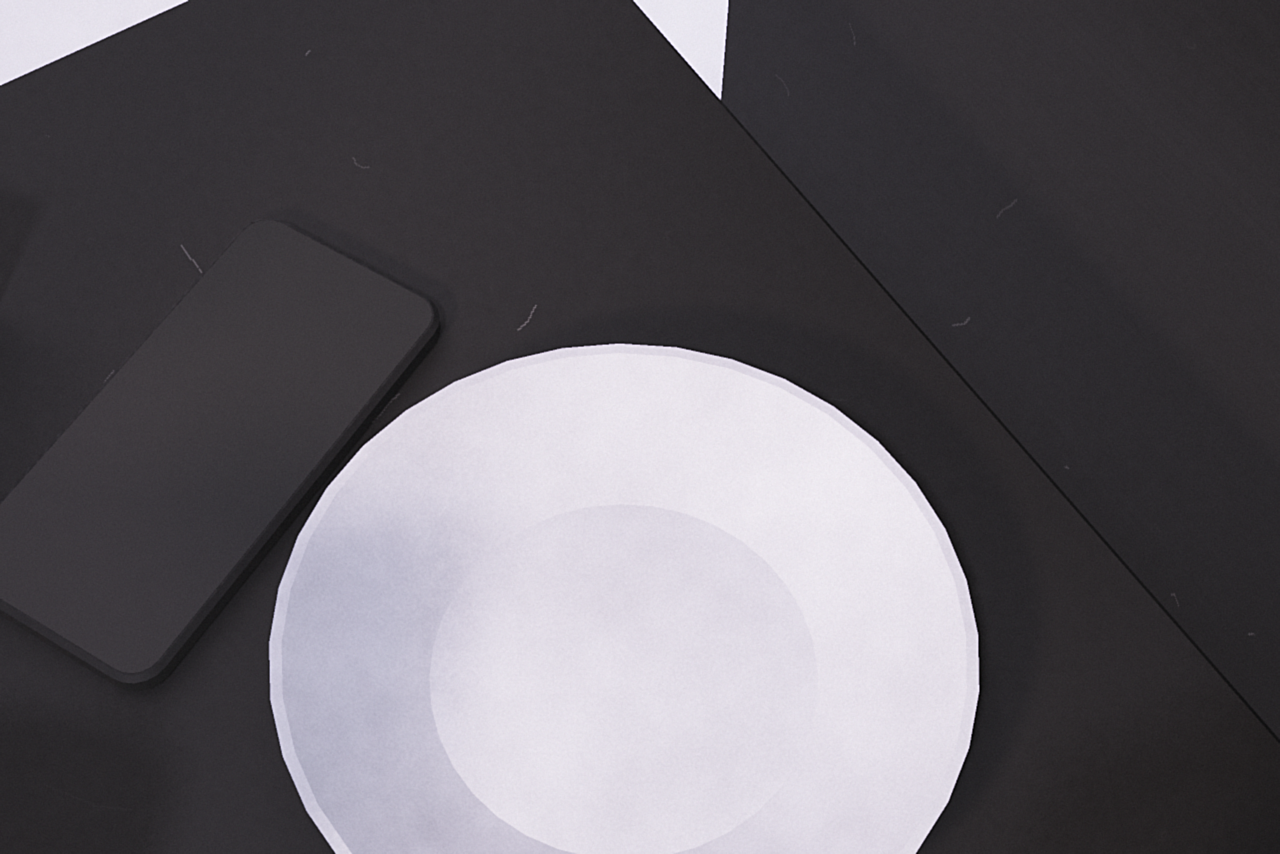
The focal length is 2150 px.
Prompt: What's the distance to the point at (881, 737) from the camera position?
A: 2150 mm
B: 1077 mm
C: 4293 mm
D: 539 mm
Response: D

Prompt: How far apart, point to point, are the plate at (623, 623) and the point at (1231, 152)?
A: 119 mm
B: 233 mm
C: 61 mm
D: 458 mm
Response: B

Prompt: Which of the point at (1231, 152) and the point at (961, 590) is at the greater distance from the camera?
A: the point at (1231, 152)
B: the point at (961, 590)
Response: A

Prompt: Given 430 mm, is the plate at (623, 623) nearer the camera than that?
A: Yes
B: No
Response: B

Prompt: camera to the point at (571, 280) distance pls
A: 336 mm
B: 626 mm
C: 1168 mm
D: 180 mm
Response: B

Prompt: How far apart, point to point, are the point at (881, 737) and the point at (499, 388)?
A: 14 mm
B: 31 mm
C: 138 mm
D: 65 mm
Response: C

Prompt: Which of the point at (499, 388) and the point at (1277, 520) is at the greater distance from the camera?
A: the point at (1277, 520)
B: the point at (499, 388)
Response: A

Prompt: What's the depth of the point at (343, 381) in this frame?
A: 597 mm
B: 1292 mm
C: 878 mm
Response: A

